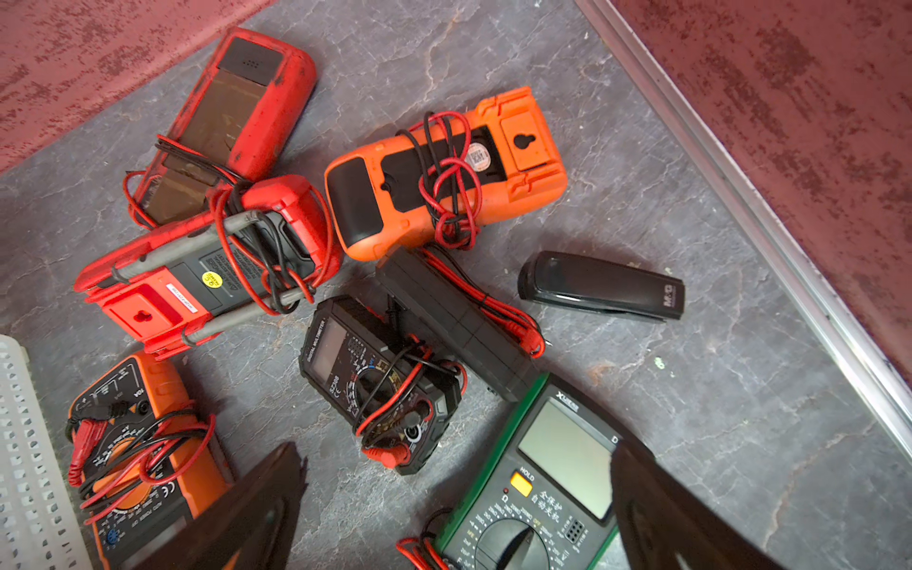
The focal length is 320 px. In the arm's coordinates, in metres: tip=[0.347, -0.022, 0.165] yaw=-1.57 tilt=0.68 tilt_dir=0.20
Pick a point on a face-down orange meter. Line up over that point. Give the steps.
Face-down orange meter: at (378, 188)
Spot straight below the gripper: (483, 394)
Offset right in the image ≈ -0.068 m
Offset up in the image ≈ 0.132 m
Image right, in the arm's axes = (cos(yaw), sin(yaw)) = (cos(-1.57), sin(-1.57)) = (0.001, -1.000)
Image up, in the arm's axes = (-sin(yaw), cos(yaw)) = (1.000, 0.001)
Move = offset right × image right + offset up × image up = -0.068 × (0.001, -1.000) + 0.132 × (1.000, 0.001) = (0.132, 0.068) m
Target = tip + move = (0.347, -0.022) + (0.132, 0.068) = (0.479, 0.046) m
Distance to move = √(0.132² + 0.068²) = 0.148 m
Already lined up (within 0.02 m)? 0.148 ≥ 0.02, so no
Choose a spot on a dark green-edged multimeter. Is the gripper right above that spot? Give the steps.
Dark green-edged multimeter: at (533, 517)
Spot straight below the gripper: (483, 394)
Offset right in the image ≈ 0.032 m
Offset up in the image ≈ -0.063 m
Image right, in the arm's axes = (cos(yaw), sin(yaw)) = (cos(-1.57), sin(-1.57)) = (0.001, -1.000)
Image up, in the arm's axes = (-sin(yaw), cos(yaw)) = (1.000, 0.001)
Move = offset right × image right + offset up × image up = 0.032 × (0.001, -1.000) + (-0.063) × (1.000, 0.001) = (-0.063, -0.032) m
Target = tip + move = (0.347, -0.022) + (-0.063, -0.032) = (0.284, -0.054) m
Distance to move = √((-0.063)² + (-0.032)²) = 0.071 m
Lined up (within 0.02 m)? 0.071 ≥ 0.02, so no
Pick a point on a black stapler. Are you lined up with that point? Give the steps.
Black stapler: at (565, 280)
Spot straight below the gripper: (483, 394)
Offset right in the image ≈ 0.056 m
Offset up in the image ≈ 0.072 m
Image right, in the arm's axes = (cos(yaw), sin(yaw)) = (cos(-1.57), sin(-1.57)) = (0.001, -1.000)
Image up, in the arm's axes = (-sin(yaw), cos(yaw)) = (1.000, 0.001)
Move = offset right × image right + offset up × image up = 0.056 × (0.001, -1.000) + 0.072 × (1.000, 0.001) = (0.072, -0.056) m
Target = tip + move = (0.347, -0.022) + (0.072, -0.056) = (0.419, -0.078) m
Distance to move = √(0.072² + (-0.056)²) = 0.091 m
Lined up (within 0.02 m)? 0.091 ≥ 0.02, so no
